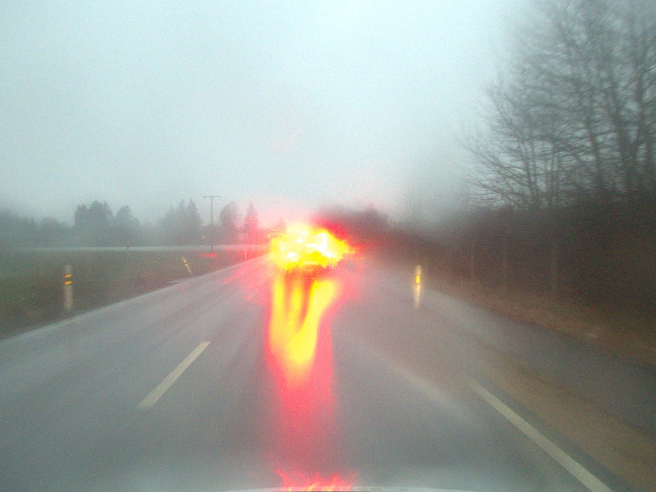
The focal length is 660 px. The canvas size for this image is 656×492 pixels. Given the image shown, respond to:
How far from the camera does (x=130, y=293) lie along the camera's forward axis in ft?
72.5

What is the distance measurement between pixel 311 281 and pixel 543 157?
8502mm

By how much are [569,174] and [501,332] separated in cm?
667

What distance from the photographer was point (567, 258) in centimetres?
2145

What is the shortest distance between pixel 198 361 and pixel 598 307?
524 inches

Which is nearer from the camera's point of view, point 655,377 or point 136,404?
point 136,404

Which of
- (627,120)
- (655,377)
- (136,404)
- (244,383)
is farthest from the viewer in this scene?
(627,120)

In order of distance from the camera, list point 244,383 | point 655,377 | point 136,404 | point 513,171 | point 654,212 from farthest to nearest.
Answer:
point 513,171
point 654,212
point 655,377
point 244,383
point 136,404

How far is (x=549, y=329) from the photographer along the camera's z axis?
15110mm

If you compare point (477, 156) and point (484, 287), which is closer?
point (484, 287)

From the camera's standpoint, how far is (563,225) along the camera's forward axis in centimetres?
2402

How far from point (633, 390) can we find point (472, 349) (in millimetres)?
2654

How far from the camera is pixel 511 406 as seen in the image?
6.43 meters

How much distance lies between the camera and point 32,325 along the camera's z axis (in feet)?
46.5

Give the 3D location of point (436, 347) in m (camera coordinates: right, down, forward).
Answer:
(1.63, 1.45, 9.99)

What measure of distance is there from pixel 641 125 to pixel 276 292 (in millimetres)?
12156

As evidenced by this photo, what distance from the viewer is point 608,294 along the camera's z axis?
18686 millimetres

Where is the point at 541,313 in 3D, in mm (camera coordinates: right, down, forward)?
(5467, 1642, 16989)

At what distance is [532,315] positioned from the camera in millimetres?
16701

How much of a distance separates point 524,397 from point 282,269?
15.8 metres

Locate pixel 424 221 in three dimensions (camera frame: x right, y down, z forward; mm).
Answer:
(8670, -2128, 59376)

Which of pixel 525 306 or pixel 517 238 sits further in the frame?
pixel 517 238

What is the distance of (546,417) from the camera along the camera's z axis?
6.37 metres
